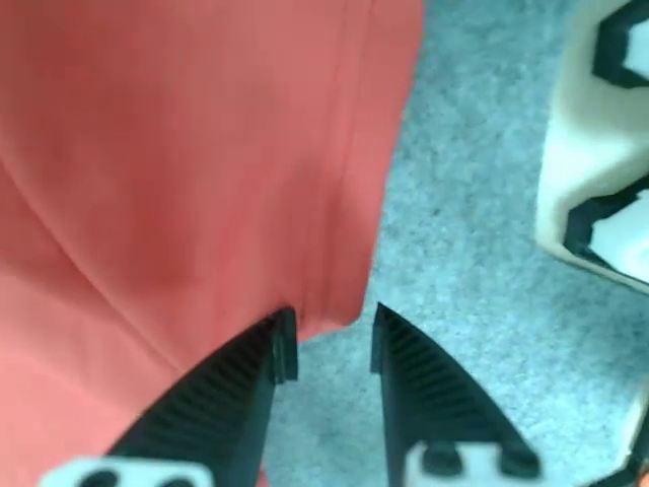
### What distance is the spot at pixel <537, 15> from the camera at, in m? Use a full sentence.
Looking through the camera, the spot at pixel <537, 15> is about 0.108 m away.

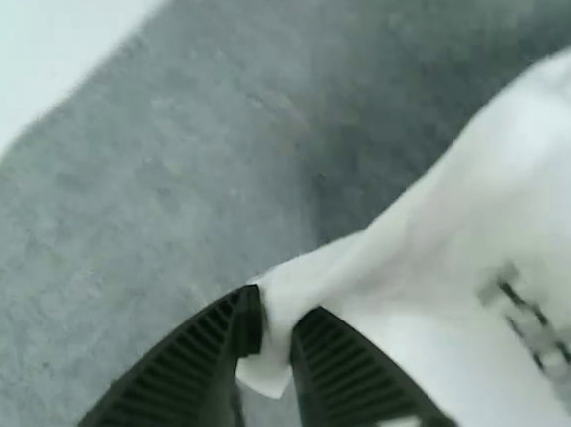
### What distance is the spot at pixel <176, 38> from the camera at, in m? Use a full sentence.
Looking through the camera, the spot at pixel <176, 38> is about 0.243 m away.

